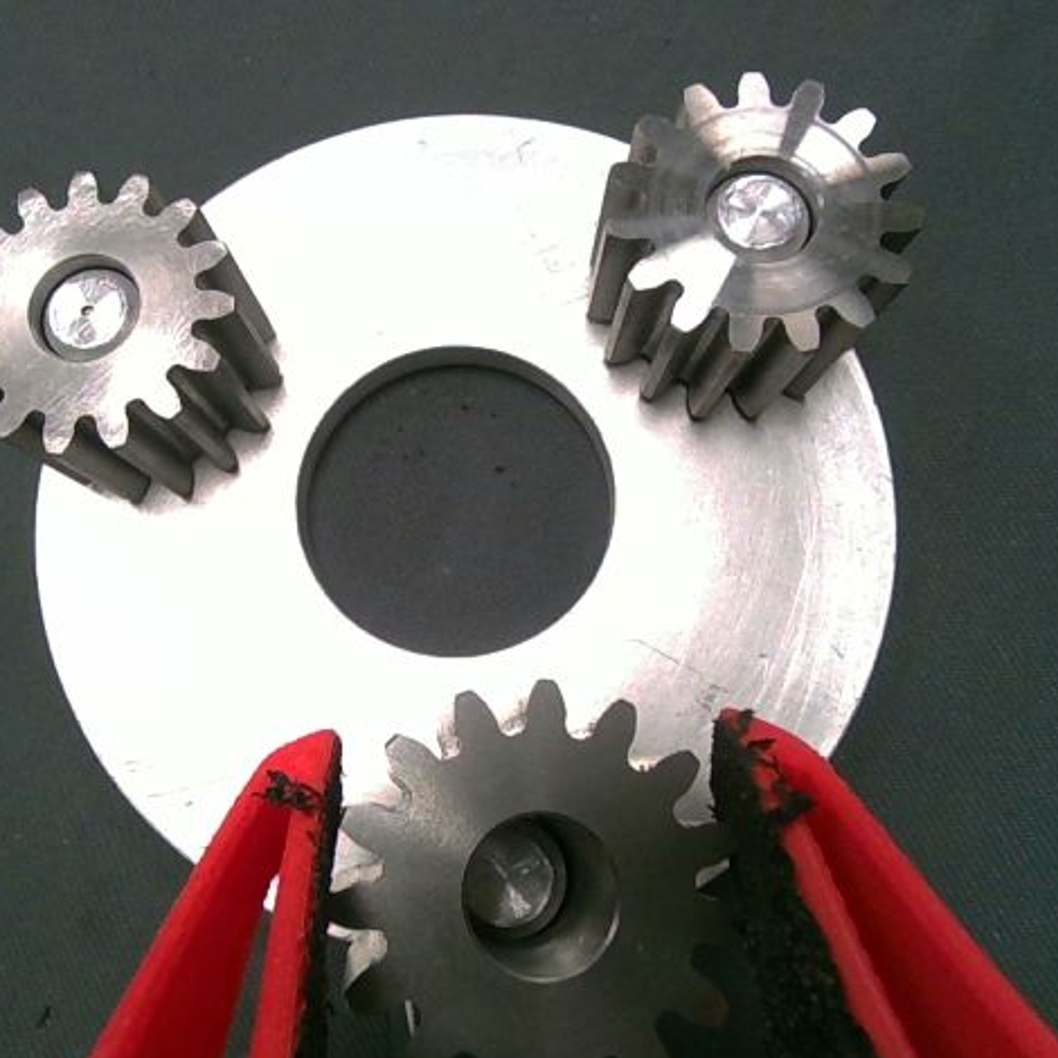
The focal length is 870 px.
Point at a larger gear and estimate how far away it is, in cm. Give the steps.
Location: (534, 901)
Edge pixels: (359, 881), (696, 881)
Apparent size = 696 - 359 = 337 px
True size ≈ 3.6 cm
Depth = focal length * true size / apparent size = 870 * 3.6 / 337 = 9.3 cm
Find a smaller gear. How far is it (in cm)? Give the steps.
Location: (113, 338)
Edge pixels: (47, 460), (190, 202)
Apparent size = sqrt((190 - 47)^2 + (460 - 202)^2) = 295 px
True size ≈ 4.1 cm
Depth = focal length * true size / apparent size = 870 * 4.1 / 295 = 12.1 cm
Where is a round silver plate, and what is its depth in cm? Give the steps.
Location: (388, 241)
Edge pixels: (36, 532), (866, 394)
Apparent size = sqrt((866 - 36)^2 + (532 - 394)^2) = 841 px
True size ≈ 13.3 cm
Depth = focal length * true size / apparent size = 870 * 13.3 / 841 = 13.8 cm
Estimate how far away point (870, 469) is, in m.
0.135
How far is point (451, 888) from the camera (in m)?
0.090
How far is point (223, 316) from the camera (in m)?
0.117
